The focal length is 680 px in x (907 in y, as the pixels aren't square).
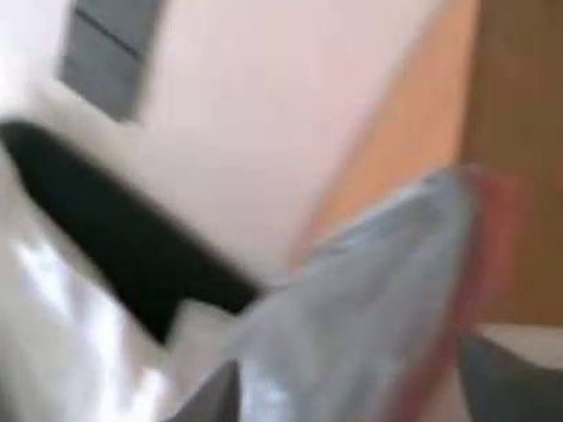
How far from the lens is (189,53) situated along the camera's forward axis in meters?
0.755

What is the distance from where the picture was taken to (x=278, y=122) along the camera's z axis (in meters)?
0.767

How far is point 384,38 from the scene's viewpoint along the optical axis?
67.1cm

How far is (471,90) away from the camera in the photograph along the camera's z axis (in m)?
0.463

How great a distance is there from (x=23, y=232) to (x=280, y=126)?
33.5 cm

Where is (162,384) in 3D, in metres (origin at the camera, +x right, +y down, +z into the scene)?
(-0.135, 0.150, 0.772)

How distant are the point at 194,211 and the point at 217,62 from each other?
0.185 metres

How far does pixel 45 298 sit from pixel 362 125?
40.8cm

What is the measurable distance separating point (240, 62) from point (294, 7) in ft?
0.275

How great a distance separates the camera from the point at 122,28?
2.505 feet

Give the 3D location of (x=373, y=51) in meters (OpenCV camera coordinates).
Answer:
(0.093, -0.118, 0.682)

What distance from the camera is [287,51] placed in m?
0.715

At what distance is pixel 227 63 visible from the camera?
2.454 feet

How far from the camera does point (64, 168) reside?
2.875 ft

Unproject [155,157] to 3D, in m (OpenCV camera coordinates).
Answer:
(-0.154, -0.049, 0.854)

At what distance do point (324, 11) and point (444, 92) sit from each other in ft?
0.678

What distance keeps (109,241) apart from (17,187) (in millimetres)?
121

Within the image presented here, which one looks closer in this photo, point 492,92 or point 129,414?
point 492,92

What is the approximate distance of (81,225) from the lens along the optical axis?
2.842ft
